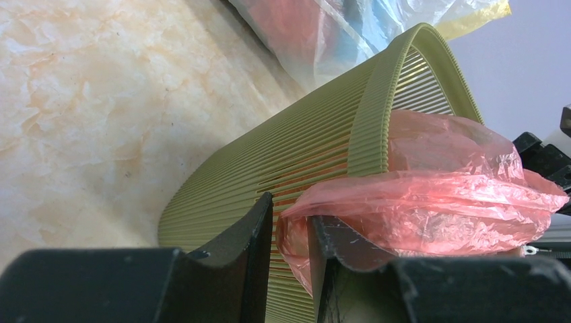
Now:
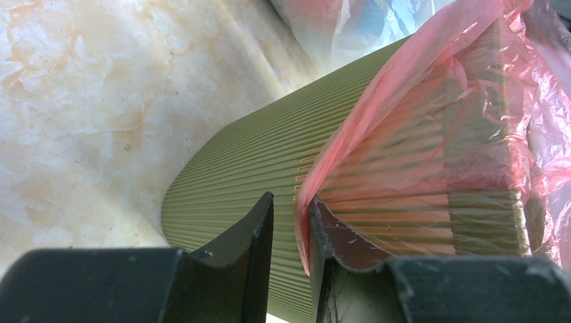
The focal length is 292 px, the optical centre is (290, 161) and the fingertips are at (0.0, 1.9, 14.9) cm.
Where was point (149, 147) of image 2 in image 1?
[147, 173]
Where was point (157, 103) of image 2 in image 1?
[154, 134]
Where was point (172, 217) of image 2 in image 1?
[169, 234]
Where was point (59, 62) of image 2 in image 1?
[69, 105]
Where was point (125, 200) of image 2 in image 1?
[126, 221]
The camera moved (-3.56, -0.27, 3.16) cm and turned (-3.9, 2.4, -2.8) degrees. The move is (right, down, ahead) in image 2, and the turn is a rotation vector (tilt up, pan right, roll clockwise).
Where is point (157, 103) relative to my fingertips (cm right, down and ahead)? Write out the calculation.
In image 1: (154, 134)
Lens distortion: small
Corrected for the turn = (154, 134) rotated by (3.9, -2.4, 2.8) degrees = (139, 106)
Parallax in x = 139 − 157 = -18 px
Pixels from centre = 139 − 290 = -151 px
Depth = (focal length × move right − pixels from centre × move ahead) ÷ parallax = (292 × (-3.56) − (-151) × 3.16) ÷ (-18) = (-1039.52 − (-477.16)) ÷ (-18) = -562.36 ÷ (-18) = 31.2 cm
Right of the camera ≈ -14.4 cm
Down from the camera ≈ -6.3 cm
From the fingertips = (right, down, depth) − fingertips = (-14.4, -6.3, 31.2) − (0.0, 1.9, 14.9) = (-14.4, -8.2, 16.3) cm
Between the fingers? no
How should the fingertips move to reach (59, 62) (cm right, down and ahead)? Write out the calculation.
In image 1: (69, 105)
Lens distortion: small, but the parallax is too slight for a reliable depth
Depth ≈ 25.6 cm
Right of the camera ≈ -20.5 cm
Down from the camera ≈ -8.8 cm
From the fingertips = (right, down, depth) − fingertips = (-20.5, -8.8, 25.6) − (0.0, 1.9, 14.9) = (-20.5, -10.7, 10.7) cm
Between the fingers? no
